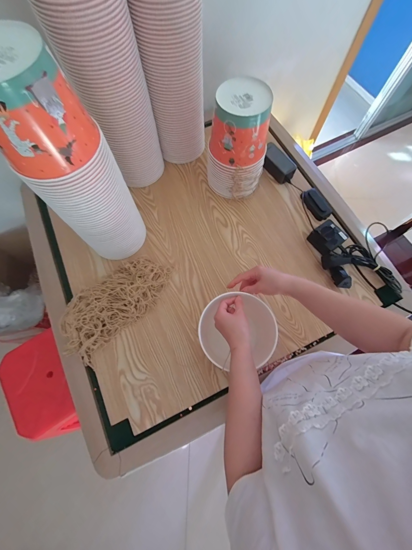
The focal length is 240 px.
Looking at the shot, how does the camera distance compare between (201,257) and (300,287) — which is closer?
(300,287)

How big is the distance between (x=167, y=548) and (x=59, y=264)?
5.190 feet

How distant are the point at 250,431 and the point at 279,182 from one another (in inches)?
27.15

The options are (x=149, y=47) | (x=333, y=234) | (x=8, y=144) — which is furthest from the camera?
(x=333, y=234)

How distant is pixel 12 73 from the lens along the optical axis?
11.78 inches

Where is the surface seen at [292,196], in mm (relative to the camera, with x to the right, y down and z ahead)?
(276, -251, 760)

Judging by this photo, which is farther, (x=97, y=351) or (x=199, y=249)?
(x=199, y=249)

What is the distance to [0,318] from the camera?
80.4 cm

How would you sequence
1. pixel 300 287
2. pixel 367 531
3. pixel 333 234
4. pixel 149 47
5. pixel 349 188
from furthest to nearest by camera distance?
pixel 349 188 → pixel 333 234 → pixel 149 47 → pixel 300 287 → pixel 367 531

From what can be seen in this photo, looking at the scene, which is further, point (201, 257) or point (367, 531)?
point (201, 257)

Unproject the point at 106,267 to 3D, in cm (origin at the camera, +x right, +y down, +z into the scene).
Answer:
(-28.5, -2.1, 68.0)

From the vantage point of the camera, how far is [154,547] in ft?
4.077

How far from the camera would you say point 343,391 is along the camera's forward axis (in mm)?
299

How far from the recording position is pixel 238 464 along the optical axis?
35.1cm

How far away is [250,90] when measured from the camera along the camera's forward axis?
550mm

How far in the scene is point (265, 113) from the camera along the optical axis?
54.0cm

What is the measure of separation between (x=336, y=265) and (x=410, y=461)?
0.540m

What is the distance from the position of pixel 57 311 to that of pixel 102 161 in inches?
16.56

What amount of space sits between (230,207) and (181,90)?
0.327m

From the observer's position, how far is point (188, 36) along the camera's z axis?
51.2cm

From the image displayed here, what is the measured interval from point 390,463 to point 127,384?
1.719 ft

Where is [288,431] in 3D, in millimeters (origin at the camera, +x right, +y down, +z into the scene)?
(100, 191, 290)

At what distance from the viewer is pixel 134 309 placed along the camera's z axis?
0.605 meters
